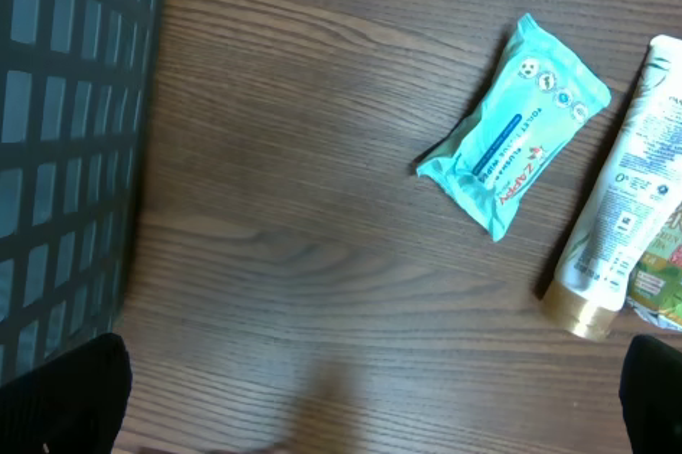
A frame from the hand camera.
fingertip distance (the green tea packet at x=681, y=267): 12 inches
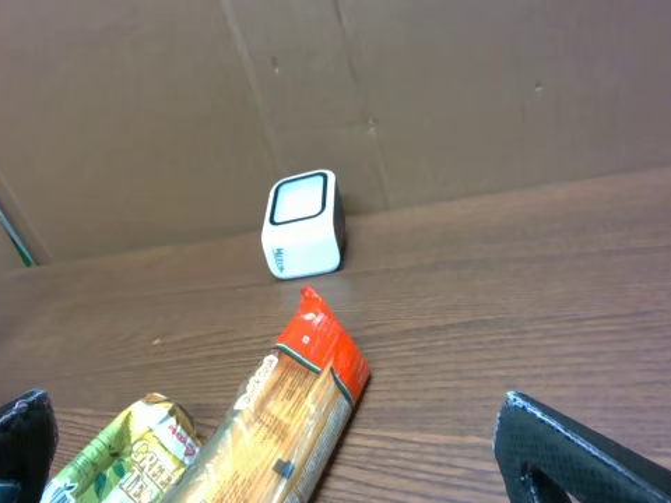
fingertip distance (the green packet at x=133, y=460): 10 inches
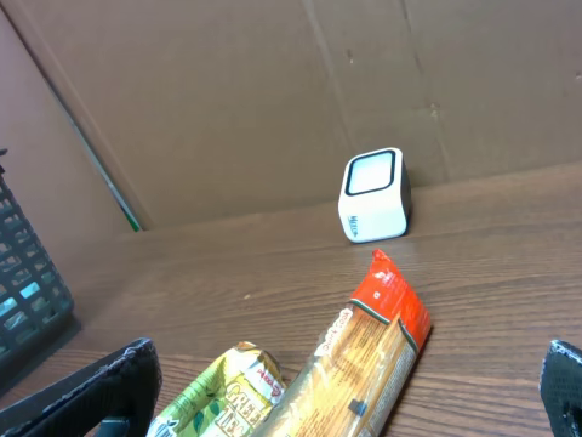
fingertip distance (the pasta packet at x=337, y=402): 8 inches
